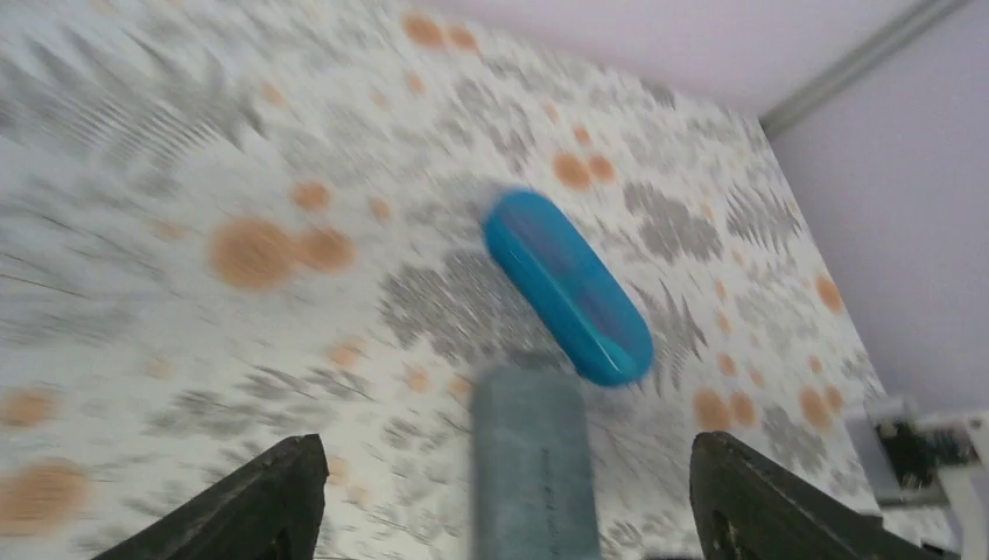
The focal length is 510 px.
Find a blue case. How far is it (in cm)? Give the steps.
Pixel: (547, 259)
Endpoints: (502, 198), (636, 380)
Span in pixels = √((636 − 502)² + (380 − 198)²) = 226 px
Physical span ≈ 15.5 cm
Depth = focal length × physical span ÷ span in pixels = 510 × 15.5 ÷ 226 = 35.0 cm
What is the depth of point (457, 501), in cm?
28.6
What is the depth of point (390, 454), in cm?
28.0
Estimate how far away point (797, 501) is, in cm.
6.4
